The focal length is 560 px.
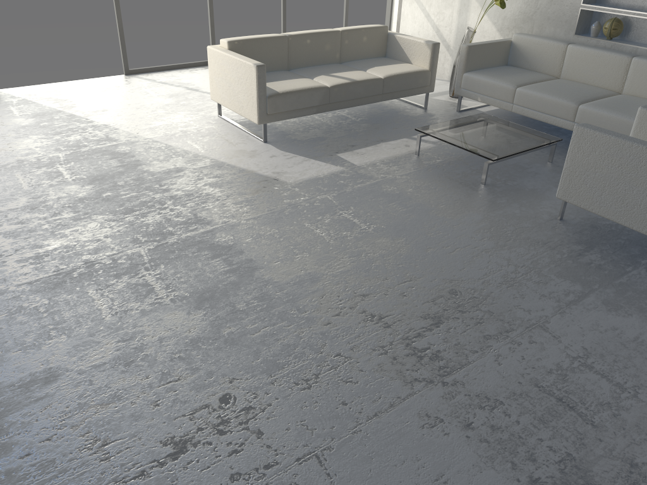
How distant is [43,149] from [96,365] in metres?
2.52

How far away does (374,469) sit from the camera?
1.78 m

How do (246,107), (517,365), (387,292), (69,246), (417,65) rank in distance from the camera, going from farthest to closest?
(417,65)
(246,107)
(69,246)
(387,292)
(517,365)

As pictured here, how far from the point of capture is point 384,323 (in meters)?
2.43

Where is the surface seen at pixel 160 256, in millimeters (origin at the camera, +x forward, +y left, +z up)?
(2848, 830, -72)

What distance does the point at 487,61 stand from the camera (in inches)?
201

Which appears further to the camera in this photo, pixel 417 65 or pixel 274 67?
pixel 417 65

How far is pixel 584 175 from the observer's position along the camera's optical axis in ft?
10.0

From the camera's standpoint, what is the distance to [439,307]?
8.34ft

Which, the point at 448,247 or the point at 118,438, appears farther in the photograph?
the point at 448,247

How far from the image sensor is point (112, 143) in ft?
13.8

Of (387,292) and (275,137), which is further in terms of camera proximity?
(275,137)

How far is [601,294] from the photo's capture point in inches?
105

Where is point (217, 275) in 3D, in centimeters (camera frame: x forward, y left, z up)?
(271, 51, -16)

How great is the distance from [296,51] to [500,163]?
1995 mm

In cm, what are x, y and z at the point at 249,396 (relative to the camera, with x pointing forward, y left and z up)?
(204, 27, -56)

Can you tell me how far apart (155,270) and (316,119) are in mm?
2573

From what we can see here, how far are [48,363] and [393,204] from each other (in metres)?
2.09

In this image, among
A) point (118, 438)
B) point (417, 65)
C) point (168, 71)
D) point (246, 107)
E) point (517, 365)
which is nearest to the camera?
point (118, 438)

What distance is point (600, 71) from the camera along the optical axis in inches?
181

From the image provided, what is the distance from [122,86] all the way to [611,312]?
4.88m

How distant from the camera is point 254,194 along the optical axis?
11.5 ft

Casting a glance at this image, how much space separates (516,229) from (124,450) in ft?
7.77
